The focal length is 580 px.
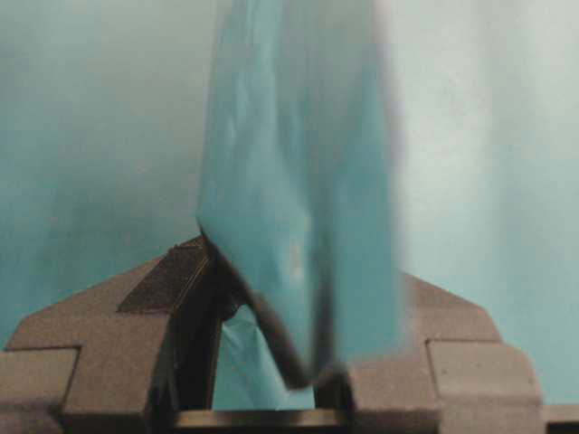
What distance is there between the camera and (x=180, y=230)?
17.5 centimetres

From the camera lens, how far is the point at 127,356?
0.078 m

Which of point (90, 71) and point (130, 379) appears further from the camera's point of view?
point (90, 71)

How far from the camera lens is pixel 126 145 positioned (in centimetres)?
18.4

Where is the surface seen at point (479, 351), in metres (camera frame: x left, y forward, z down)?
(-0.028, 0.081, 0.019)

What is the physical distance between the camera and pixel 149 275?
10.7 centimetres

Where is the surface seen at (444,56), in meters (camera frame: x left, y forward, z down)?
(-0.058, 0.202, -0.055)

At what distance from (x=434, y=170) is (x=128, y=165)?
0.320ft

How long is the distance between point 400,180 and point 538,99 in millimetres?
60

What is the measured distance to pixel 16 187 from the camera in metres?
0.179

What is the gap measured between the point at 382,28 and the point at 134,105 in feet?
0.295

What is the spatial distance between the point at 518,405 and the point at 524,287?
0.109 metres

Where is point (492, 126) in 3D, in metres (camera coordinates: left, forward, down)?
(-0.071, 0.192, -0.029)

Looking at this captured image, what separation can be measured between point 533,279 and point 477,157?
0.140ft

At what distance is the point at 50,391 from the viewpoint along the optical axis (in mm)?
73

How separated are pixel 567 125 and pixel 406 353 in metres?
0.146

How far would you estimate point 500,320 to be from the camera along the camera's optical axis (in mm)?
169

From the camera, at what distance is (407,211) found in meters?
0.180

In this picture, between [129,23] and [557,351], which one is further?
[129,23]

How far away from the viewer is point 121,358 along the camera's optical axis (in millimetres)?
78

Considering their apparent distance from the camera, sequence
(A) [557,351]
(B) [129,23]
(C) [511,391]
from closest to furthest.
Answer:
(C) [511,391], (A) [557,351], (B) [129,23]

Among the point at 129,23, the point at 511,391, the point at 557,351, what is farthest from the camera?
the point at 129,23

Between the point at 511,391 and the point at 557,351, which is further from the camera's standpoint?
the point at 557,351
